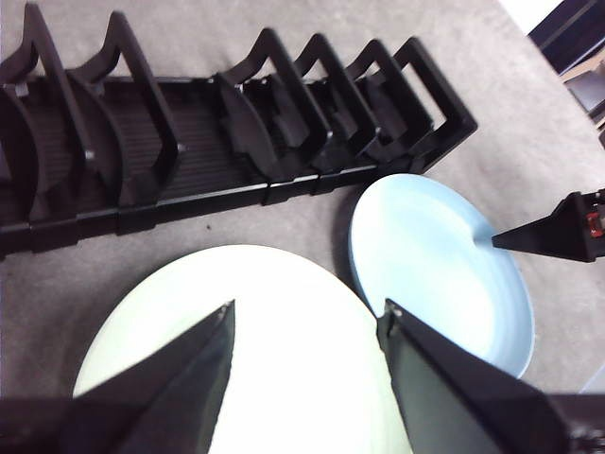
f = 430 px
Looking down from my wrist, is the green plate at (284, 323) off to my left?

Yes.

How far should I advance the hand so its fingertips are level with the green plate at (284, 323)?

14.3 cm.

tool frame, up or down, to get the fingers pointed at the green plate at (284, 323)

Down.

